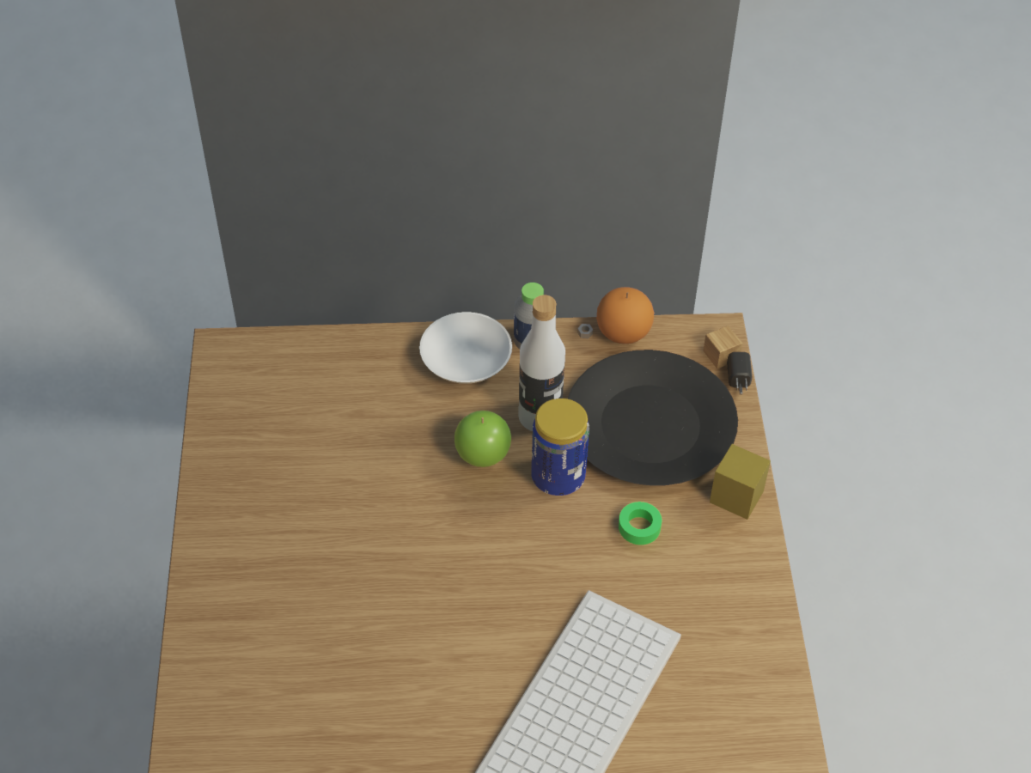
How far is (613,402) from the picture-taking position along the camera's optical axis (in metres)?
2.202

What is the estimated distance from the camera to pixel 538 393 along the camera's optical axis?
210.7 centimetres

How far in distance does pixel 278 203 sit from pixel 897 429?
51.30 inches

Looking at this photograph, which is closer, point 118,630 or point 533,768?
point 533,768

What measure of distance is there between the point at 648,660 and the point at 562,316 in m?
1.021

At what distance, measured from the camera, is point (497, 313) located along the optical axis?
9.263 feet

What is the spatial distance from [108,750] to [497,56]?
1.315 m

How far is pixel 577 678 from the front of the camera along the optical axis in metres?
1.915

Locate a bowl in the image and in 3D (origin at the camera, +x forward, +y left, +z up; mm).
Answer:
(466, 347), at (2262, 71, 56)

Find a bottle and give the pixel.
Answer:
[540,362]

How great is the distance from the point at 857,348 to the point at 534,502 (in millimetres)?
1335

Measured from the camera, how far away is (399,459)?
214.1cm

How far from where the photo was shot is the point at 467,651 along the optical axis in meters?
1.955

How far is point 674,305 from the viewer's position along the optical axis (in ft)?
9.288

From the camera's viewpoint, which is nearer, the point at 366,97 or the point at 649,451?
the point at 649,451

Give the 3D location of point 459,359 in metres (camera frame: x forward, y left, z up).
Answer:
(2.248, 0.080, 0.039)

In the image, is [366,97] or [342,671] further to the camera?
[366,97]

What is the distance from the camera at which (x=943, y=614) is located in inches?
111.48

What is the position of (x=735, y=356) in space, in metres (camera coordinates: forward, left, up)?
(2.220, -0.310, 0.043)
